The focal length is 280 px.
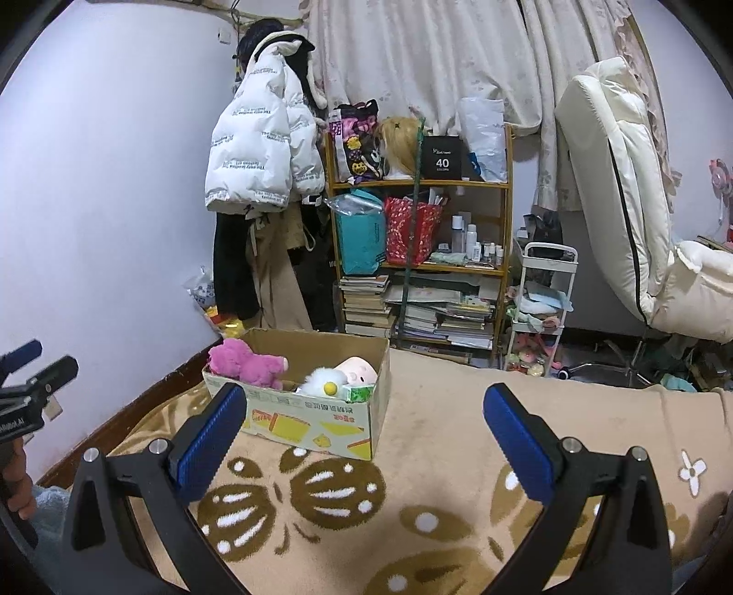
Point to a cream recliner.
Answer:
(632, 206)

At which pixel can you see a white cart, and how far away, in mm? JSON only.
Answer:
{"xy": [545, 307], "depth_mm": 824}

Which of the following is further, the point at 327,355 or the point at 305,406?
the point at 327,355

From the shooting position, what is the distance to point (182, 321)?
109.7 centimetres

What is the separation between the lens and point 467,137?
83.9 cm

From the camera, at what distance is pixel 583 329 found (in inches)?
44.44

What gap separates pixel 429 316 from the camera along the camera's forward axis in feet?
3.750

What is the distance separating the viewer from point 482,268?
0.981 metres

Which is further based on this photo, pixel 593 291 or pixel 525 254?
pixel 593 291

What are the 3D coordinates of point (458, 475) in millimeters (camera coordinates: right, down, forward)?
(119, 218, 298)

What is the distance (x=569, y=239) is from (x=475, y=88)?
76.1cm

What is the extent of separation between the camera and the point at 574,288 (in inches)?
42.85

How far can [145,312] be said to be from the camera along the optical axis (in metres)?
0.920

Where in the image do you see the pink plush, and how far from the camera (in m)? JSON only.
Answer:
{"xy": [252, 362], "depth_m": 0.359}

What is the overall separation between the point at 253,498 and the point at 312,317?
1.056 metres

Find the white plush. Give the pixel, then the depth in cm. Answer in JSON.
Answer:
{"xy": [323, 382], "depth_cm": 32.9}

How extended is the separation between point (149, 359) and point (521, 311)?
4.884 feet

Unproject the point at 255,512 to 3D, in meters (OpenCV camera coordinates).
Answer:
(-0.133, 0.253, 0.255)

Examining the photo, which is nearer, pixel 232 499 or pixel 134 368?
pixel 232 499

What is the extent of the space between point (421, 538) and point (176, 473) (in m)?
0.294

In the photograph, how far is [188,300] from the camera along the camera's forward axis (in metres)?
1.114
